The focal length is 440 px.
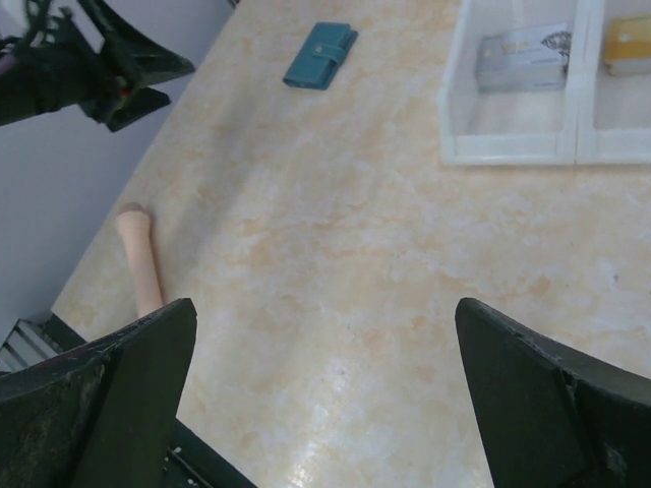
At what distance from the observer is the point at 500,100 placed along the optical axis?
0.470 m

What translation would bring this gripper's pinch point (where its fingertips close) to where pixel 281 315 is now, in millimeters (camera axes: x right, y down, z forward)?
(-49, 59, 346)

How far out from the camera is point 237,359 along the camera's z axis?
0.498 meters

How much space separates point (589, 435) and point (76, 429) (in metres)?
0.090

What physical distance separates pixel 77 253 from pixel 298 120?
1.576ft

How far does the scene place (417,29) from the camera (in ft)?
1.908

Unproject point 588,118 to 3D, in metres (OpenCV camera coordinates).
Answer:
(0.217, -0.104, 0.355)

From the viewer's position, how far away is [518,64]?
0.451 meters

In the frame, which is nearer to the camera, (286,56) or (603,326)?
(603,326)

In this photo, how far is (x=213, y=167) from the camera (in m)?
0.668

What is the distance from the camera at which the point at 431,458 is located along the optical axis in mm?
361

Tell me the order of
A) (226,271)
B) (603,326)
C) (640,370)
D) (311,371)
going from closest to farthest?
(640,370)
(603,326)
(311,371)
(226,271)

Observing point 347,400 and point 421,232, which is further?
point 421,232

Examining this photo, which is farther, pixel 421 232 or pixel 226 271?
pixel 226 271

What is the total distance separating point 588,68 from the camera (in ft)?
1.151

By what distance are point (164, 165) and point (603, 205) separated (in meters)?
0.630

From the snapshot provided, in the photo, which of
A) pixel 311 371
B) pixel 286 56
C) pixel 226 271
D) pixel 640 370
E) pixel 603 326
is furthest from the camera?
pixel 286 56

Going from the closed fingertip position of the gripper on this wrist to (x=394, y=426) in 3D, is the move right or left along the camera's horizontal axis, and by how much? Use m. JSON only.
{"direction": "right", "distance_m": 0.061}

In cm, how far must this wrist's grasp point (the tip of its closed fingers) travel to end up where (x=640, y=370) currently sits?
29.8

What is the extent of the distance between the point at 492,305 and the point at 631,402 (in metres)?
0.339

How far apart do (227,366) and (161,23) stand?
2.137 feet

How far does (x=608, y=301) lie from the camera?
346mm

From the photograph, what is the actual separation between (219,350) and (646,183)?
0.462m

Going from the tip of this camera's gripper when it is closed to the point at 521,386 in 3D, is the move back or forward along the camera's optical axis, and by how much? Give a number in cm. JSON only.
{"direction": "back", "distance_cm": 5.1}

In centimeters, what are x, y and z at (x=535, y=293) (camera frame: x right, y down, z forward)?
(18.2, 4.3, 37.6)

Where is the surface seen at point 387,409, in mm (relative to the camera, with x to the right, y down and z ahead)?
(56, 150, 396)

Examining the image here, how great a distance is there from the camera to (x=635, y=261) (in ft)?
1.141
